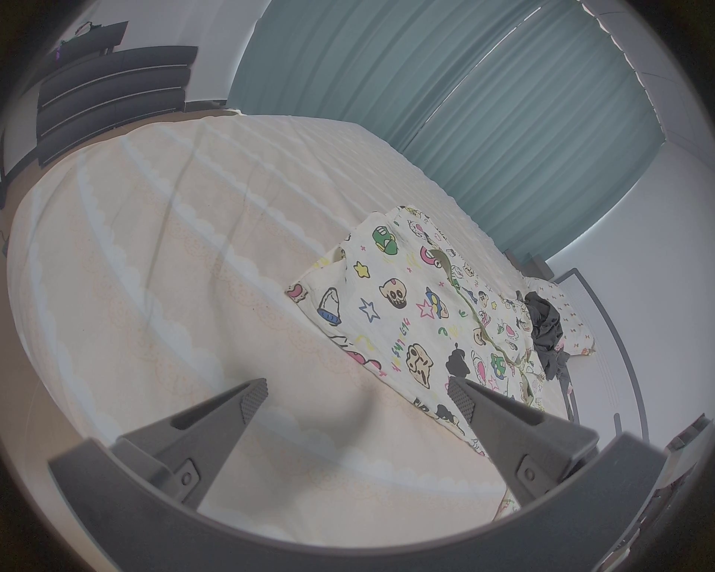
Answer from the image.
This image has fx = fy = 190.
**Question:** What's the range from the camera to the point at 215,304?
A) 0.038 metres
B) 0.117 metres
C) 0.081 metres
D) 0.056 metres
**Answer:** B

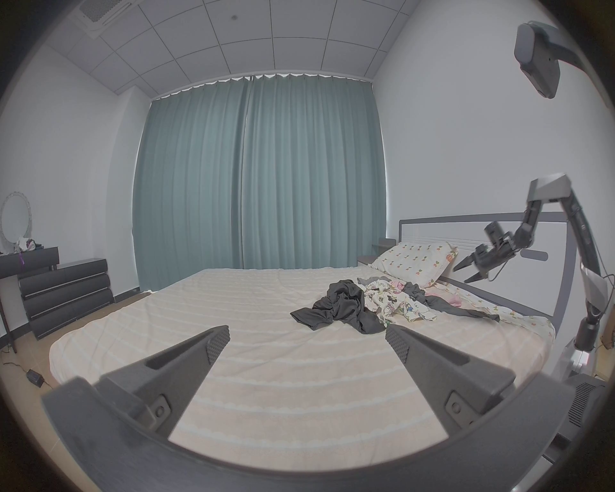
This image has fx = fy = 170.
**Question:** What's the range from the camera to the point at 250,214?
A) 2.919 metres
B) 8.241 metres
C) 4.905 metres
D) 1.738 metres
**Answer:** D

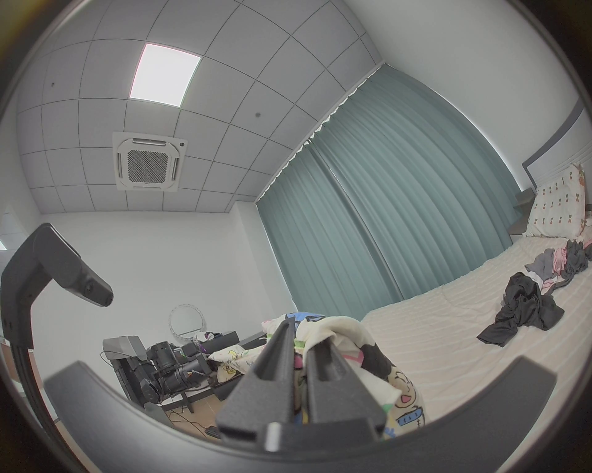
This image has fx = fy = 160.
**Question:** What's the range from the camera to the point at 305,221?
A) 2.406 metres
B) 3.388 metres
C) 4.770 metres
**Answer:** A

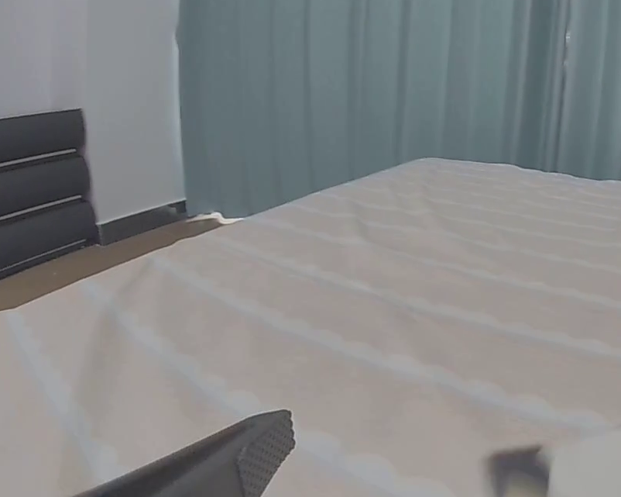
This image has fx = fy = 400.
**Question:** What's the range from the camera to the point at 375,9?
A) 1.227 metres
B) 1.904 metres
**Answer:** A

